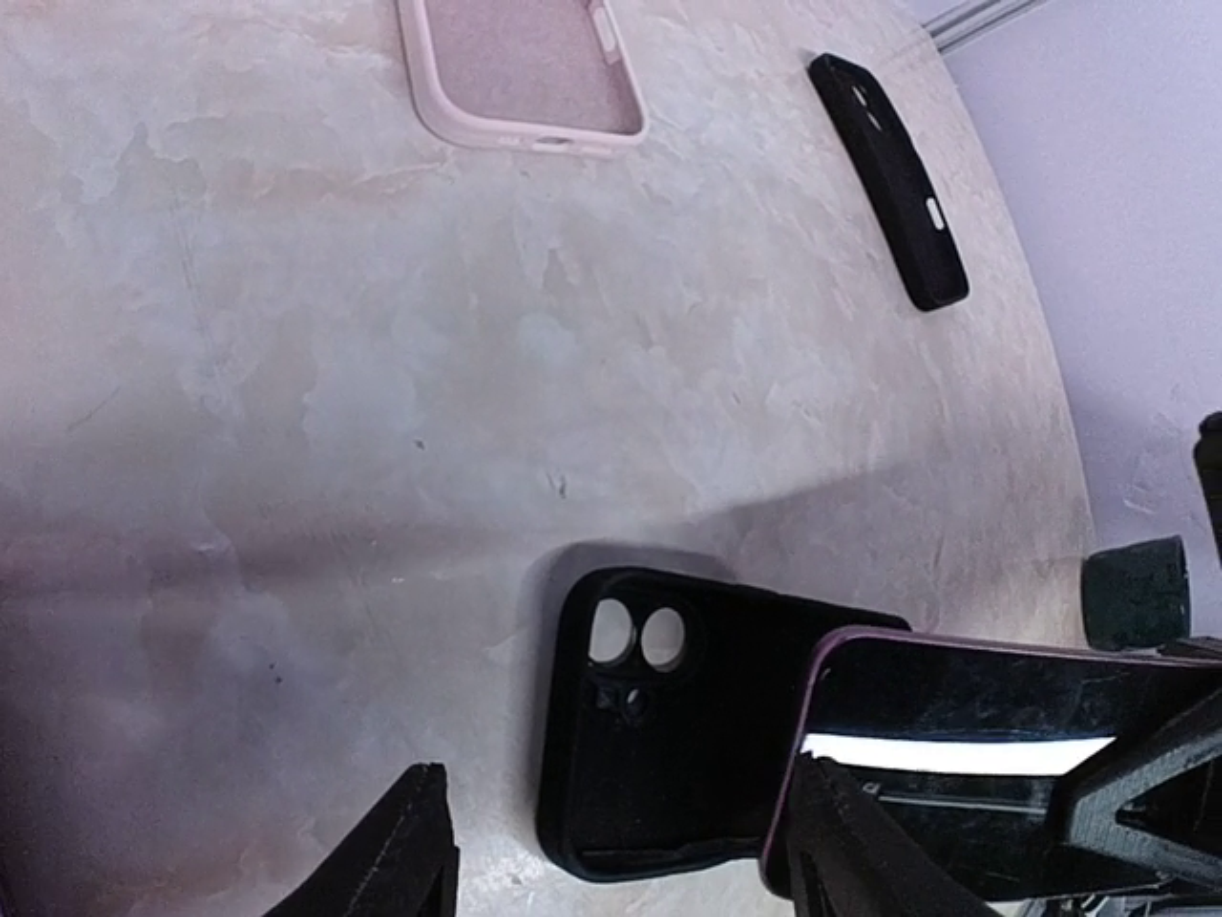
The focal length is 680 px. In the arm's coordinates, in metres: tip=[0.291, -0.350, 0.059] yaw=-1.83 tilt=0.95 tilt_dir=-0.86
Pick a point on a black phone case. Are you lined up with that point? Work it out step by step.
Black phone case: at (875, 138)
Going straight down, the gripper lands at: (472, 753)
Gap right in the image ≈ 0.211 m
Gap up in the image ≈ 0.280 m
Image right, in the arm's axes = (cos(yaw), sin(yaw)) = (cos(-1.83), sin(-1.83)) = (-0.256, -0.967)
Image up, in the arm's axes = (-sin(yaw), cos(yaw)) = (0.967, -0.256)
Move = gap right × image right + gap up × image up = 0.211 × (-0.256, -0.967) + 0.280 × (0.967, -0.256) = (0.217, -0.276) m
New position = tip + move = (0.291, -0.350) + (0.217, -0.276) = (0.508, -0.626) m
Distance to move = √(0.217² + (-0.276)²) = 0.351 m
Lined up (within 0.02 m)? 0.351 ≥ 0.02, so no
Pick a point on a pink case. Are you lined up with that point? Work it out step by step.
Pink case: at (516, 75)
Going straight down, the gripper lands at: (472, 753)
Gap right in the image ≈ -0.001 m
Gap up in the image ≈ 0.182 m
Image right, in the arm's axes = (cos(yaw), sin(yaw)) = (cos(-1.83), sin(-1.83)) = (-0.256, -0.967)
Image up, in the arm's axes = (-sin(yaw), cos(yaw)) = (0.967, -0.256)
Move = gap right × image right + gap up × image up = -0.001 × (-0.256, -0.967) + 0.182 × (0.967, -0.256) = (0.176, -0.046) m
New position = tip + move = (0.291, -0.350) + (0.176, -0.046) = (0.467, -0.396) m
Distance to move = √(0.176² + (-0.046)²) = 0.182 m
Lined up (within 0.02 m)? 0.182 ≥ 0.02, so no
